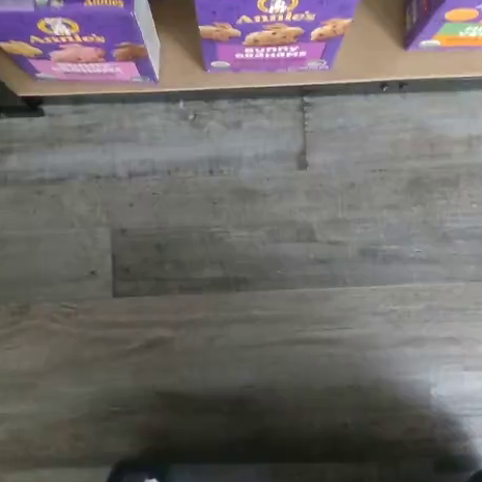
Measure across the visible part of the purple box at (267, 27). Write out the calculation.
True size ≈ 13.6 cm
Opposite edges: (199, 27), (347, 27)
Apparent size = 347 - 199 = 148 px
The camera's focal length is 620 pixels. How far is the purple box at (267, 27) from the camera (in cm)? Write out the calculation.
Depth = focal length × true size / apparent size = 620 × 13.6 / 148 = 57.0 cm
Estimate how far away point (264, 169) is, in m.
0.754
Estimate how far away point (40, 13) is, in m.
0.508
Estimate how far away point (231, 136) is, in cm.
76.0
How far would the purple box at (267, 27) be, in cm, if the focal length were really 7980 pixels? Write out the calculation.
Depth = focal length × true size / apparent size = 7980 × 13.6 / 148 = 733.3 cm
